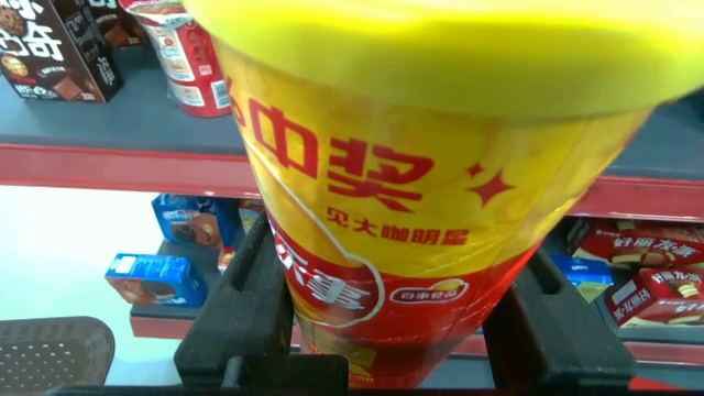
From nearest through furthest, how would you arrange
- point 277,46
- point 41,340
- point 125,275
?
point 277,46 → point 41,340 → point 125,275

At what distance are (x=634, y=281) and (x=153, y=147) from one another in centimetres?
75.4

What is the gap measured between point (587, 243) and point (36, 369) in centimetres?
79.2

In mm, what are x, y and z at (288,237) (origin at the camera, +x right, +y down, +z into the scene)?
(-11, 6, 65)

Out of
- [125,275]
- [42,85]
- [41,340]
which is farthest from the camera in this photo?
[125,275]

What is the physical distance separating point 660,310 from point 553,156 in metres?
0.78

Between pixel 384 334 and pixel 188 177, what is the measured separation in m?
0.31

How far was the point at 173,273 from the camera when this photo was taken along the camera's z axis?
597 millimetres

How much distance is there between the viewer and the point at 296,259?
0.07 meters

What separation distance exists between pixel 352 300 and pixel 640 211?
38.0 cm

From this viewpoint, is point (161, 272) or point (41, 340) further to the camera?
point (161, 272)

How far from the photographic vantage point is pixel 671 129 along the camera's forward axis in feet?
1.25

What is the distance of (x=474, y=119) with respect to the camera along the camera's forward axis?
0.04 metres

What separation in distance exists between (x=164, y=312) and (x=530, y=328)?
0.68 meters

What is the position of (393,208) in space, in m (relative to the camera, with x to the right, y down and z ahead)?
(0.006, 0.001, 0.050)

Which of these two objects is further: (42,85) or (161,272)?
(161,272)

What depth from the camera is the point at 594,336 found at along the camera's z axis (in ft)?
0.23

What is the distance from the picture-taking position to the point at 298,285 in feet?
0.25

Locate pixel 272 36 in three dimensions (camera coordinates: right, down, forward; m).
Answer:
(-0.008, -0.017, 0.038)

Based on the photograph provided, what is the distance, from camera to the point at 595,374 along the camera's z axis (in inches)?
2.58

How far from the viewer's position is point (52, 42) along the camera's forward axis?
32.2 centimetres

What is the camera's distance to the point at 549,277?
84 mm

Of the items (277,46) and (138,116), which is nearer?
(277,46)
